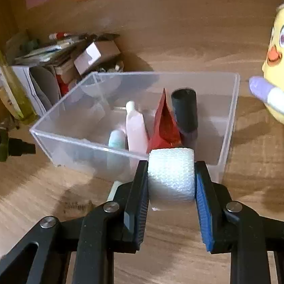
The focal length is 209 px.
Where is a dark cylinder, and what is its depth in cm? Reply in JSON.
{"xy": [185, 108], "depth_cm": 21.1}
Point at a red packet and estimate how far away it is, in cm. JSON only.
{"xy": [165, 122], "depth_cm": 24.3}
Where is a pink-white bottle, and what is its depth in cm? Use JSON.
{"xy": [136, 128], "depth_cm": 30.7}
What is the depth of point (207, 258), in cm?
16.0
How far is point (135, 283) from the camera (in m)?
0.15
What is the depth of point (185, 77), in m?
0.30
